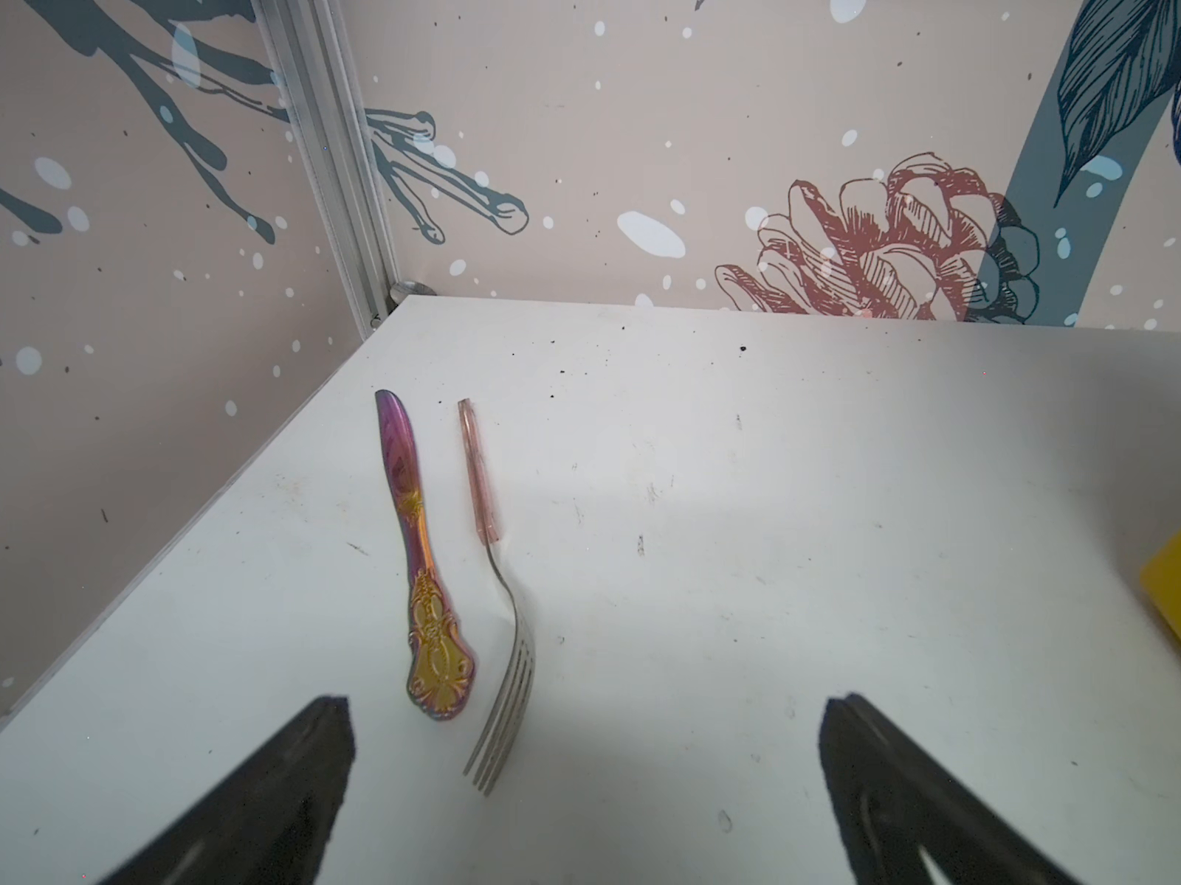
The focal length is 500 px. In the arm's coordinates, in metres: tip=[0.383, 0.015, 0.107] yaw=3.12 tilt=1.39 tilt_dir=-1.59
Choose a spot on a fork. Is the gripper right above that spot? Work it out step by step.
Fork: pixel (510, 705)
Spot straight below the gripper: (595, 874)
Gap right in the image ≈ -0.033 m
Gap up in the image ≈ 0.049 m
Image right, in the arm's axes = (cos(yaw), sin(yaw)) = (cos(3.12), sin(3.12)) = (-1.000, 0.022)
Image up, in the arm's axes = (-sin(yaw), cos(yaw)) = (-0.022, -1.000)
Move = gap right × image right + gap up × image up = -0.033 × (-1.000, 0.022) + 0.049 × (-0.022, -1.000) = (0.032, -0.050) m
Goal = tip + move = (0.383, 0.015) + (0.032, -0.050) = (0.415, -0.035) m
Distance to move = √(0.032² + (-0.050)²) = 0.059 m
Lined up (within 0.02 m)? 0.059 ≥ 0.02, so no
